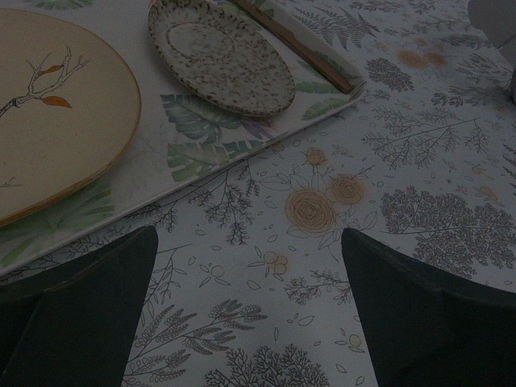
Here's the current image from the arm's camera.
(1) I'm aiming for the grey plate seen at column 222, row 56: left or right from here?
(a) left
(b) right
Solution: a
